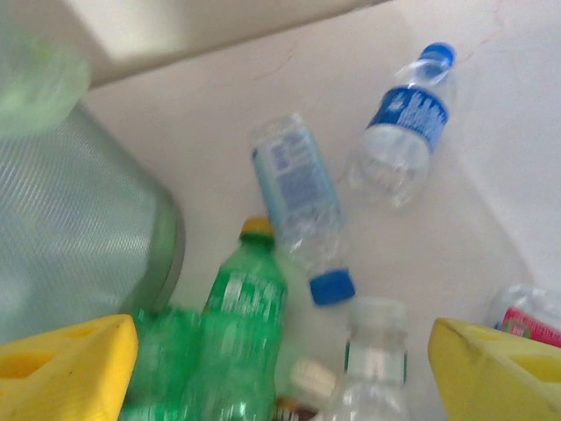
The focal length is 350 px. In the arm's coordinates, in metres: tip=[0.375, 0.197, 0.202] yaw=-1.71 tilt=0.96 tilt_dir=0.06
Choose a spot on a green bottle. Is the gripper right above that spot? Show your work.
Green bottle: pixel (244, 307)
Going straight down, the gripper lands at: (344, 361)
Offset right in the picture ≈ -0.062 m
Offset up in the picture ≈ 0.033 m
Picture right, in the arm's axes = (cos(yaw), sin(yaw)) = (cos(-1.71), sin(-1.71)) = (-0.139, -0.990)
Picture up, in the arm's axes = (-sin(yaw), cos(yaw)) = (0.990, -0.139)
Move = offset right × picture right + offset up × picture up = -0.062 × (-0.139, -0.990) + 0.033 × (0.990, -0.139) = (0.041, 0.057) m
Target = tip + move = (0.375, 0.197) + (0.041, 0.057) = (0.416, 0.254) m
Length of the move = √(0.041² + 0.057²) = 0.070 m
Lined up (within 0.02 m)? 0.070 ≥ 0.02, so no
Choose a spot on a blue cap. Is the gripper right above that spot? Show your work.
Blue cap: pixel (331, 287)
Going straight down, the gripper lands at: (344, 361)
Offset right in the picture ≈ -0.006 m
Offset up in the picture ≈ 0.049 m
Picture right, in the arm's axes = (cos(yaw), sin(yaw)) = (cos(-1.71), sin(-1.71)) = (-0.139, -0.990)
Picture up, in the arm's axes = (-sin(yaw), cos(yaw)) = (0.990, -0.139)
Move = offset right × picture right + offset up × picture up = -0.006 × (-0.139, -0.990) + 0.049 × (0.990, -0.139) = (0.049, -0.001) m
Target = tip + move = (0.375, 0.197) + (0.049, -0.001) = (0.424, 0.196) m
Length of the move = √(0.049² + (-0.001)²) = 0.049 m
Lined up (within 0.02 m)? 0.049 ≥ 0.02, so no
